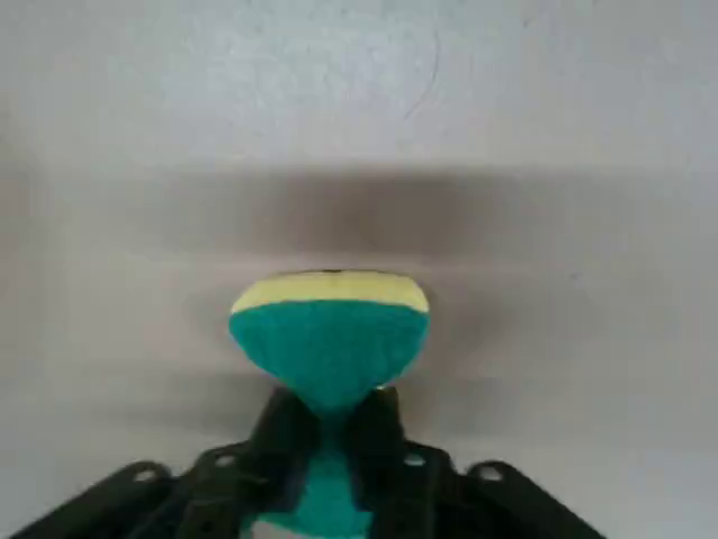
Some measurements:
Prompt: What's the depth to the sponge at x=327, y=337 in centimetres?
Response: 13

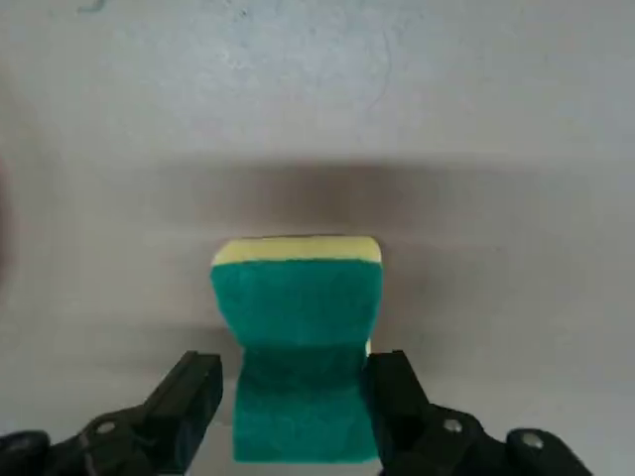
Prompt: What's the depth to the brown counter at x=496, y=149 in centimetres?
Response: 16

